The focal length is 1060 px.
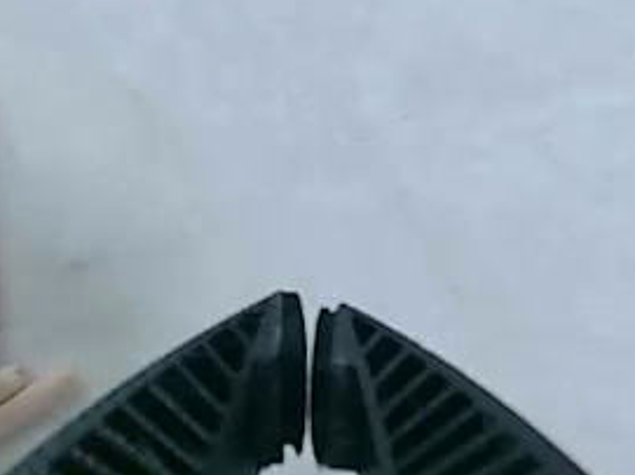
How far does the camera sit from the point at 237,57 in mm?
201

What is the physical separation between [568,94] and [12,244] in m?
0.110

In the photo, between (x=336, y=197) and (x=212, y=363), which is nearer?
(x=212, y=363)

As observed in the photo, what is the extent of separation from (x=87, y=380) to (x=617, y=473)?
0.101 meters

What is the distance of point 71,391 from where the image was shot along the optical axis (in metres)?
0.207

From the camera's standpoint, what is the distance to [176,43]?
0.665ft

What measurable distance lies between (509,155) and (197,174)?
59 mm

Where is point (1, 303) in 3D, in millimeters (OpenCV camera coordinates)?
(-61, 13, 209)

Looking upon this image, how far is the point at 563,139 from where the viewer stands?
0.195 meters

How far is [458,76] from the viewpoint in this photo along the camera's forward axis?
19.7 centimetres

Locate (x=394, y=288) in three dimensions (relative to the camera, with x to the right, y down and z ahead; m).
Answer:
(0.014, 0.010, 0.199)

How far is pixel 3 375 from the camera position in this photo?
207 mm

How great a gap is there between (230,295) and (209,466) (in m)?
0.098

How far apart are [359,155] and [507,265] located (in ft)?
0.112

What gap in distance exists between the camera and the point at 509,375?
197 mm

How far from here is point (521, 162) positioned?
196 millimetres

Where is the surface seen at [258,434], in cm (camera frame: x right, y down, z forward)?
(-0.7, 2.3, 12.4)

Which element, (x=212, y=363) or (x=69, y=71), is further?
(x=69, y=71)

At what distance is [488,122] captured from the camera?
196mm

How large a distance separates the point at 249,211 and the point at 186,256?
0.049 ft

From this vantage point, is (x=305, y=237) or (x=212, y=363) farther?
(x=305, y=237)
